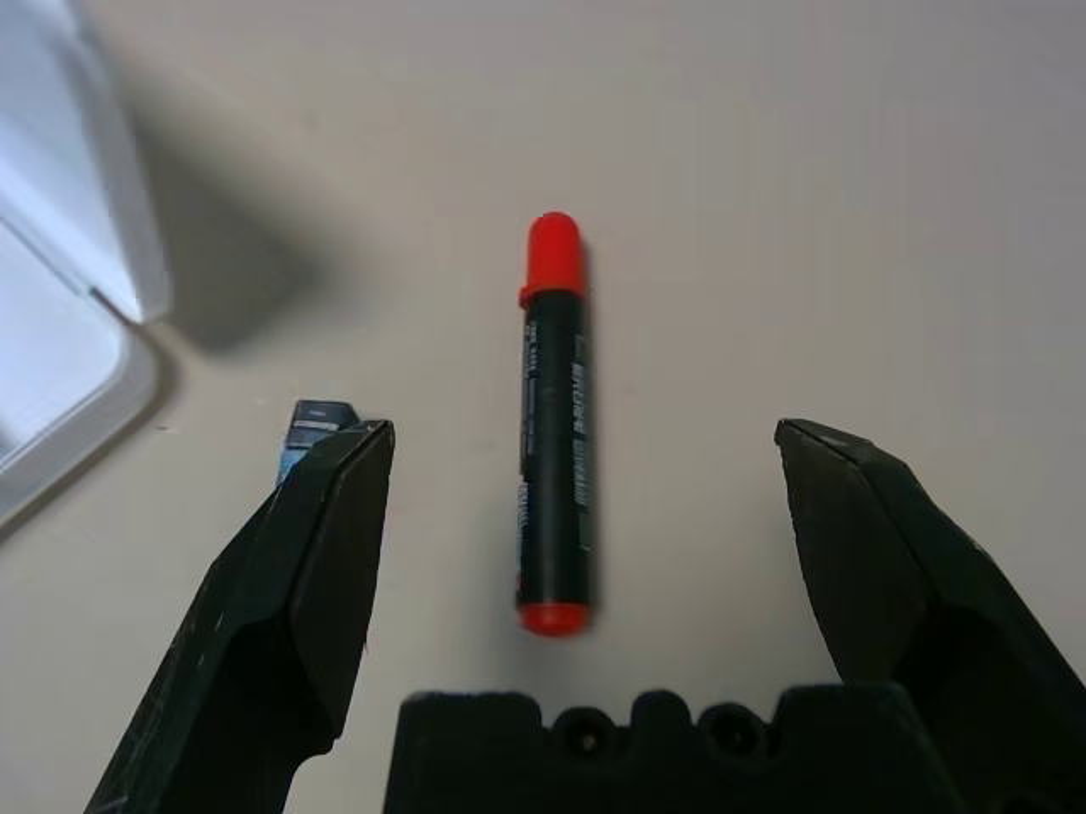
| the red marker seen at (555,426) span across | 1.9 centimetres |
